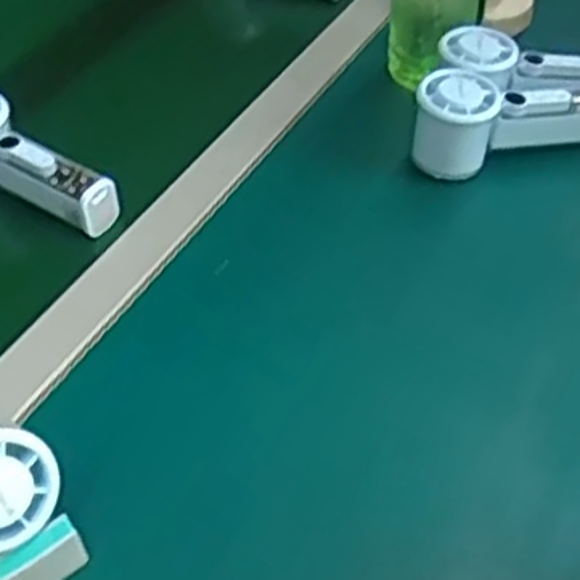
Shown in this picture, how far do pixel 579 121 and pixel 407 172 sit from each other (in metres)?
0.126

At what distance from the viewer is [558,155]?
66.2cm

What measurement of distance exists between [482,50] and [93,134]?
59.9 centimetres

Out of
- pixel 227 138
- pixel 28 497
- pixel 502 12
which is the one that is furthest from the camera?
pixel 227 138

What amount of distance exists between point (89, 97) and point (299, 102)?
1.228ft

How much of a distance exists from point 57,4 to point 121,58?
9.0 centimetres

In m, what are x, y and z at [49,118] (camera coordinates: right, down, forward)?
(-0.288, -0.206, 1.110)

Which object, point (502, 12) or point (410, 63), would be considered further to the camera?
point (502, 12)

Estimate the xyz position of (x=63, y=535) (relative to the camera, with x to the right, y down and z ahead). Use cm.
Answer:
(-10.8, 11.6, 45.8)

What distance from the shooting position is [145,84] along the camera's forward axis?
41.48 inches

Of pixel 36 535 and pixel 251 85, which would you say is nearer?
pixel 36 535

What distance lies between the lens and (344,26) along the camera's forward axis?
753mm

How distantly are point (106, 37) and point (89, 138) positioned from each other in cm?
14.1

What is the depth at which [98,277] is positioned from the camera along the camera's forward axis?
0.902 metres

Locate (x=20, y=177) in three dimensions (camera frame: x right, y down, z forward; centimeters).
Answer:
(-18.4, -7.7, 63.9)

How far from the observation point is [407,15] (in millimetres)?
685

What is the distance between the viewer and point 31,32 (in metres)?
1.048

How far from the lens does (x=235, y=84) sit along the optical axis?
1006 mm

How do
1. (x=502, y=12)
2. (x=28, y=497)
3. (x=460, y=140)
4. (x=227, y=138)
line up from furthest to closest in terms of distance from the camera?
(x=227, y=138) > (x=502, y=12) > (x=460, y=140) > (x=28, y=497)

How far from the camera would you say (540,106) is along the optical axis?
0.633m

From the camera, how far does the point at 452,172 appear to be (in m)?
0.647

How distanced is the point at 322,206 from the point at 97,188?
172 millimetres

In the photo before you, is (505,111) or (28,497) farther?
(505,111)
